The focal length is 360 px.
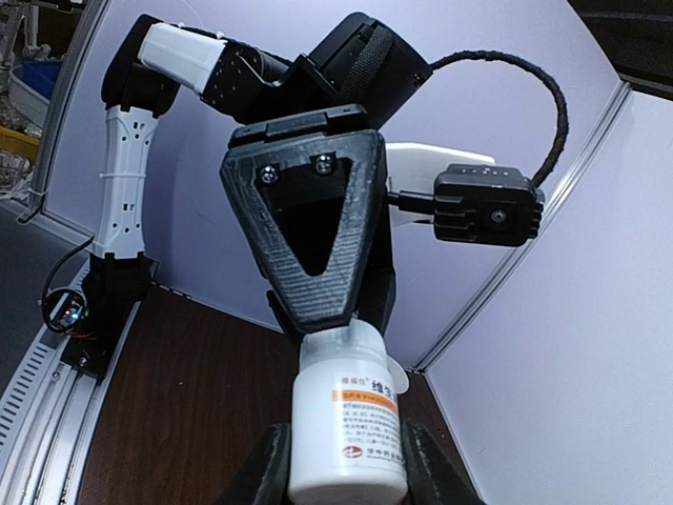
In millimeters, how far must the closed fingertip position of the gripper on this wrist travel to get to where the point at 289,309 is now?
42

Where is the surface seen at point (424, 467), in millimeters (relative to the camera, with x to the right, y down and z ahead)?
(19, 49, 68)

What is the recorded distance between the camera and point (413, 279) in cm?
80.1

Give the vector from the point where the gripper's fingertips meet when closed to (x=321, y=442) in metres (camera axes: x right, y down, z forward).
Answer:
(-0.007, -0.008, -0.014)

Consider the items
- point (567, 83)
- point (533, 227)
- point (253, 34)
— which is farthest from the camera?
point (567, 83)

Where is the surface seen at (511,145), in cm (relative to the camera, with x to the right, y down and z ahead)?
(36.2, -22.1, 68.0)

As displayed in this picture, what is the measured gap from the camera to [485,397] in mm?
738

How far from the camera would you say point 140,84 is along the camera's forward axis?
0.341 m

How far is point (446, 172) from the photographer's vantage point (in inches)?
6.36

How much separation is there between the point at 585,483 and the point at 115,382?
79.5cm

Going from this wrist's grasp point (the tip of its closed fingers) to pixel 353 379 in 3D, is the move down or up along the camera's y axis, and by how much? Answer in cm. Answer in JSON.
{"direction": "up", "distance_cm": 1.9}

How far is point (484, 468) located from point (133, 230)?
2.638ft

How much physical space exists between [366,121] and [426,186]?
0.047m

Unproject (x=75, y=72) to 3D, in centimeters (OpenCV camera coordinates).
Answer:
(-45.8, -30.5, 44.1)

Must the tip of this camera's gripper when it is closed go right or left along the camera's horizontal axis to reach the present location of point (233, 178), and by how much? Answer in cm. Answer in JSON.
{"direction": "left", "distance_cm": 4.2}

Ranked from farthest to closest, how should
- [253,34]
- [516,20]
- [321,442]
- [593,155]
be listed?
1. [593,155]
2. [516,20]
3. [253,34]
4. [321,442]

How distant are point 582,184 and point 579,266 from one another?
0.215 m

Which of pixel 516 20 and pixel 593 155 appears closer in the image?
pixel 516 20

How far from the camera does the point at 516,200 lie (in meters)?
0.149

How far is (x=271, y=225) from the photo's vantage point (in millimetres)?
119

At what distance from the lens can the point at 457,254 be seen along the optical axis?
795mm

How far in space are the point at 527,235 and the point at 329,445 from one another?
0.447ft

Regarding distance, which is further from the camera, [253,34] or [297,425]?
[253,34]

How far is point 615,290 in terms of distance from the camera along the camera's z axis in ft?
1.860

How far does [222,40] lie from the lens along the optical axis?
0.257 m

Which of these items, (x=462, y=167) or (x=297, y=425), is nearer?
(x=297, y=425)

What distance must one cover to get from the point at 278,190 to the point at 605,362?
70.3cm
